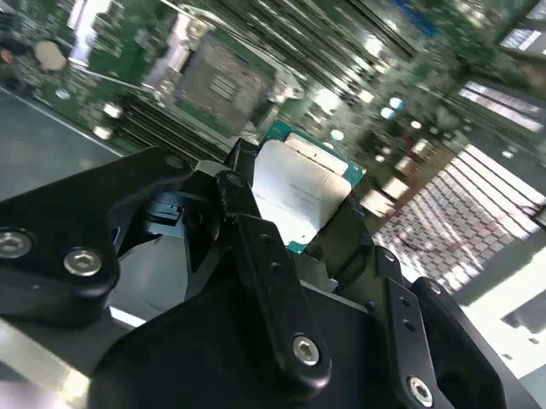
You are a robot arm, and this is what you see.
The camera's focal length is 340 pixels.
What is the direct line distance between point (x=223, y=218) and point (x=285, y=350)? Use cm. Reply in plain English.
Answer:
The 3D distance between point (x=223, y=218) and point (x=285, y=350) comes to 4.5 centimetres.
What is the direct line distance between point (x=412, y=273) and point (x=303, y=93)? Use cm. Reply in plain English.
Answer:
The 3D distance between point (x=412, y=273) and point (x=303, y=93) comes to 15.2 centimetres.
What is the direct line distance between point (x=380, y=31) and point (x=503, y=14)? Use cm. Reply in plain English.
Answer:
The 3D distance between point (x=380, y=31) and point (x=503, y=14) comes to 8.4 centimetres.
